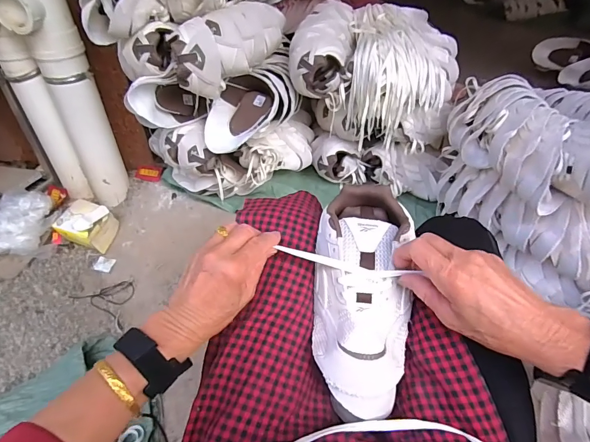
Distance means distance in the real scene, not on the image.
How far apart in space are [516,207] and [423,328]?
500mm

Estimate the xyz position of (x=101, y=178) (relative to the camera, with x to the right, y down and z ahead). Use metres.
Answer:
(-0.578, -0.128, 1.067)

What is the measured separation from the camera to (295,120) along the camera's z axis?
1.05 m

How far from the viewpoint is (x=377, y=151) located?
975mm

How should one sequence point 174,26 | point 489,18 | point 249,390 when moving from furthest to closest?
1. point 489,18
2. point 174,26
3. point 249,390

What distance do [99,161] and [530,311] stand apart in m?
1.09

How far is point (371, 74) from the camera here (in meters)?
0.81

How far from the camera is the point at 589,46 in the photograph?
4.609 ft

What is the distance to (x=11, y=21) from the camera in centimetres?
75.6

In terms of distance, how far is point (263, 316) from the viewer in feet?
1.26

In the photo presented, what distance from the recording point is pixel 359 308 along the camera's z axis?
364mm

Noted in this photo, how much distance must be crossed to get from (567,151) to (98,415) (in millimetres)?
777

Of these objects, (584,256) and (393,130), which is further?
(393,130)

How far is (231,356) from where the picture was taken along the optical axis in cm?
37.4

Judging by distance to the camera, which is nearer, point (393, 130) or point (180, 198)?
point (393, 130)

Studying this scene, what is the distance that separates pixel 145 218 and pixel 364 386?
903 mm

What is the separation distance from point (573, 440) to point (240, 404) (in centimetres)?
48.3

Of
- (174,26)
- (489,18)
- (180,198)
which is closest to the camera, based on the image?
(174,26)

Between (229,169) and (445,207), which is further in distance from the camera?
(229,169)

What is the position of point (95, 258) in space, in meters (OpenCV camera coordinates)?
(-0.563, 0.105, 1.014)

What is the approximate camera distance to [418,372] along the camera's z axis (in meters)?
0.38

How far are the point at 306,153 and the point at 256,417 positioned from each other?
734 millimetres

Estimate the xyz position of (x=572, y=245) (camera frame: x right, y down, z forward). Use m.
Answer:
(0.509, 0.045, 0.681)
